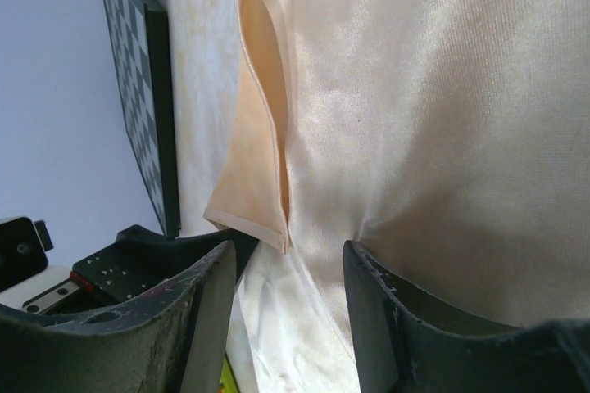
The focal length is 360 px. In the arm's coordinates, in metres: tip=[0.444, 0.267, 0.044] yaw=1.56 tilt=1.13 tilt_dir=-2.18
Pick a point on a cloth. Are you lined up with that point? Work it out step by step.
Cloth: pixel (437, 138)
Spot straight below the gripper: (330, 237)
Error right in the picture ≈ 0.050 m
Error up in the picture ≈ 0.052 m
Picture right, in the arm's axes = (cos(yaw), sin(yaw)) = (cos(1.56), sin(1.56)) = (0.011, 1.000)
Picture up, in the arm's axes = (-sin(yaw), cos(yaw)) = (-1.000, 0.011)
Move = error right × picture right + error up × picture up = 0.050 × (0.011, 1.000) + 0.052 × (-1.000, 0.011) = (-0.051, 0.051) m
Goal = tip + move = (0.444, 0.267) + (-0.051, 0.051) = (0.393, 0.318) m
Distance to move = √((-0.051)² + 0.051²) = 0.072 m
Lined up (within 0.02 m)? 0.072 ≥ 0.02, so no
